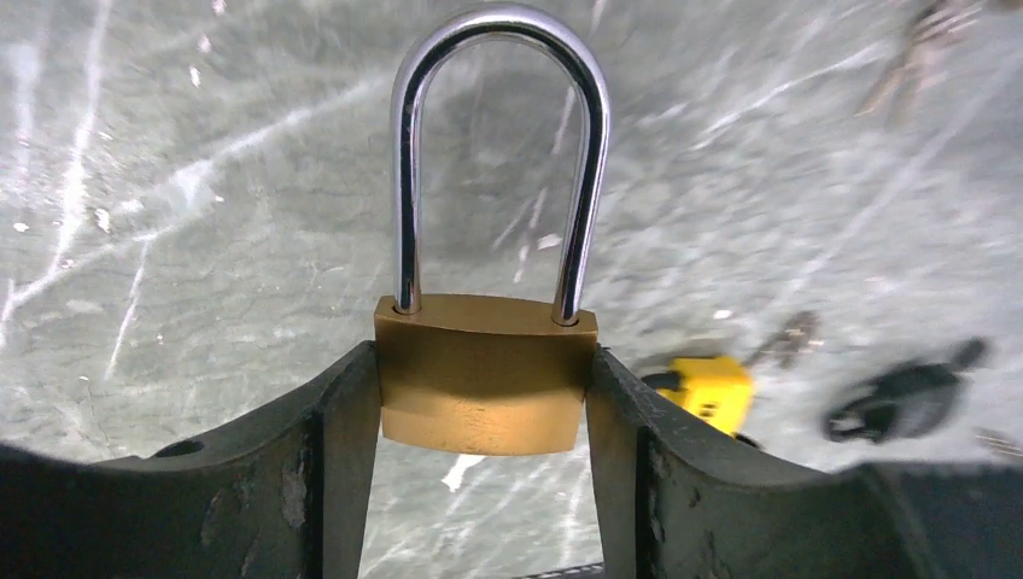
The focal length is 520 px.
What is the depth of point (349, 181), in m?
0.168
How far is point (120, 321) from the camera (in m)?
0.171
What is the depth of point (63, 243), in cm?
15.2
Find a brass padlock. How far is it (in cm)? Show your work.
Position in the image: (484, 358)
Endpoints: (396, 223), (591, 235)
Size in the image = sqrt((591 - 396)^2 + (235 - 223)^2) = 195 px
Actual size ≈ 4.5 cm
Depth = focal length * actual size / size in the image = 520 * 4.5 / 195 = 12.0 cm
